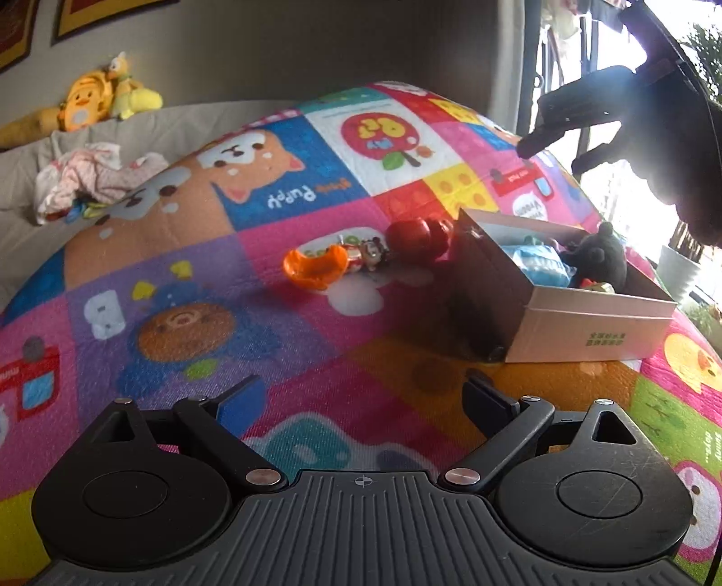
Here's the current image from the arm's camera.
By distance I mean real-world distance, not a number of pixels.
Straight-line distance, pixel [337, 88] to pixel [307, 185]: 963 mm.
Pixel [164, 264] lies at a distance from pixel [484, 89] of about 841 mm.
As far as I can tell, pixel [307, 185] is 413 mm from the camera.
The distance from the camera to pixel [383, 65] is 1102 mm.
From where the picture was taken, pixel [182, 187] is about 342 mm away.
